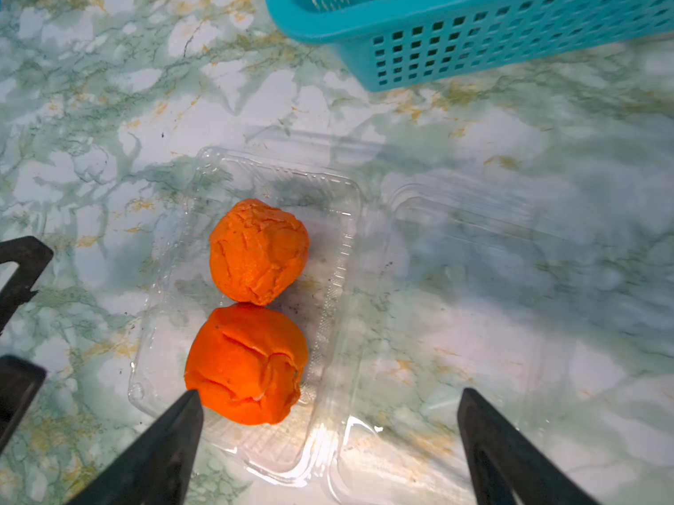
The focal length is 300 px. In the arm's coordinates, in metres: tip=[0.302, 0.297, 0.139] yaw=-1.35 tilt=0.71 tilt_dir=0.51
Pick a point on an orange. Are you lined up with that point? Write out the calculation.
Orange: pixel (247, 357)
Spot straight below the gripper: (363, 351)
Gap right in the image: about -0.060 m
Gap up in the image: about 0.001 m
Image right, in the arm's axes = (cos(yaw), sin(yaw)) = (cos(-1.35), sin(-1.35)) = (0.219, -0.976)
Image up, in the arm's axes = (-sin(yaw), cos(yaw)) = (0.976, 0.219)
Move = gap right * image right + gap up * image up = -0.060 * (0.219, -0.976) + 0.001 * (0.976, 0.219) = (-0.012, 0.059) m
Goal = tip + move = (0.302, 0.297) + (-0.012, 0.059) = (0.290, 0.356) m
Length of the move = sqrt((-0.012)^2 + 0.059^2) = 0.060 m
Lined up (within 0.02 m)? 0.060 >= 0.02, so no
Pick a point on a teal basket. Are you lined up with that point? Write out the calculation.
Teal basket: pixel (463, 24)
Spot straight below the gripper: (363, 351)
Gap right in the image: about 0.065 m
Gap up in the image: about 0.172 m
Image right, in the arm's axes = (cos(yaw), sin(yaw)) = (cos(-1.35), sin(-1.35)) = (0.219, -0.976)
Image up, in the arm's axes = (-sin(yaw), cos(yaw)) = (0.976, 0.219)
Move = gap right * image right + gap up * image up = 0.065 * (0.219, -0.976) + 0.172 * (0.976, 0.219) = (0.182, -0.026) m
Goal = tip + move = (0.302, 0.297) + (0.182, -0.026) = (0.484, 0.271) m
Length of the move = sqrt(0.182^2 + (-0.026)^2) = 0.184 m
Lined up (within 0.02 m)? 0.184 >= 0.02, so no
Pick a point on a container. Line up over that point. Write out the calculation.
Container: pixel (419, 304)
Spot straight below the gripper: (363, 351)
Gap right in the image: about 0.040 m
Gap up in the image: about 0.031 m
Image right, in the arm's axes = (cos(yaw), sin(yaw)) = (cos(-1.35), sin(-1.35)) = (0.219, -0.976)
Image up, in the arm's axes = (-sin(yaw), cos(yaw)) = (0.976, 0.219)
Move = gap right * image right + gap up * image up = 0.040 * (0.219, -0.976) + 0.031 * (0.976, 0.219) = (0.039, -0.032) m
Goal = tip + move = (0.302, 0.297) + (0.039, -0.032) = (0.341, 0.265) m
Length of the move = sqrt(0.039^2 + (-0.032)^2) = 0.050 m
Lined up before the move (within 0.02 m)? 0.050 >= 0.02, so no
